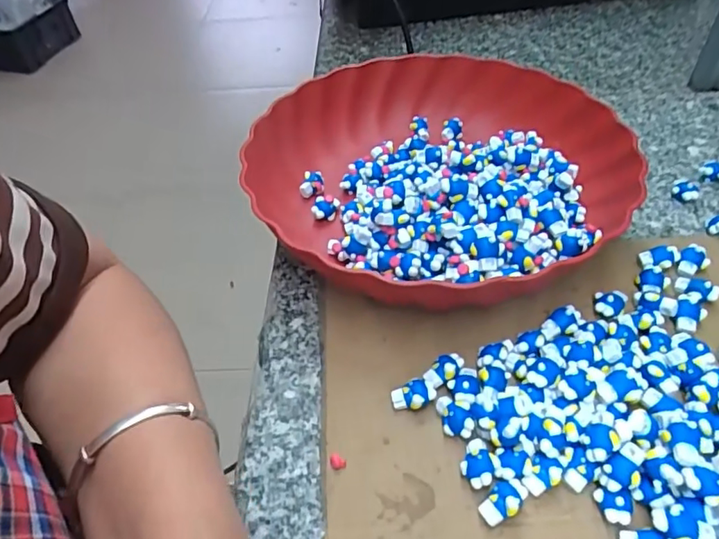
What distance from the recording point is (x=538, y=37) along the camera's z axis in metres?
0.60

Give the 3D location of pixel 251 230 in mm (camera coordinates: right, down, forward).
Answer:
(-304, -108, 1541)

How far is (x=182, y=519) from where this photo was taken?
18.2 centimetres

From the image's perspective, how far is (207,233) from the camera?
157.7 centimetres

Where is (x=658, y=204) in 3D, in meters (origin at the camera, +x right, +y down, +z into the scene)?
(0.206, -0.045, 0.378)

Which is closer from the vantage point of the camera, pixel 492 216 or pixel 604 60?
pixel 492 216

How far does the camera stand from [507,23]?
628 mm

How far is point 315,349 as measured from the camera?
1.019 ft

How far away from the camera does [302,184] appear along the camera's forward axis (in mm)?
387

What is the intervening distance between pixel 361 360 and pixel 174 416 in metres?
0.11

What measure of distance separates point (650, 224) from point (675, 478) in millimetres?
192

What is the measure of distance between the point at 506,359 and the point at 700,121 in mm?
300

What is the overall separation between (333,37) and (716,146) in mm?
402

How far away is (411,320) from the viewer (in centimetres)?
31.4

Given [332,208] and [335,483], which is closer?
[335,483]

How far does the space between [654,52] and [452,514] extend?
1.747ft

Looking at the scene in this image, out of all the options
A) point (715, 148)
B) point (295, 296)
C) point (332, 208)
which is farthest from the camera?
point (715, 148)

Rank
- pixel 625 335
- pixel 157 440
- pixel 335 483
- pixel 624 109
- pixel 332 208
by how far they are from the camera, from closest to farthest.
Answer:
pixel 157 440
pixel 335 483
pixel 625 335
pixel 332 208
pixel 624 109

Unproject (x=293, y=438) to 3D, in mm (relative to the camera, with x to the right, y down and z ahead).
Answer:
(-33, 84, 274)

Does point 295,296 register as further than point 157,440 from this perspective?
Yes

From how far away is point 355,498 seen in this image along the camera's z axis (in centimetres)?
25.1

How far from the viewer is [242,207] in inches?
58.39

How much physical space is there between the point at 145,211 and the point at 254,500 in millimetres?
1482
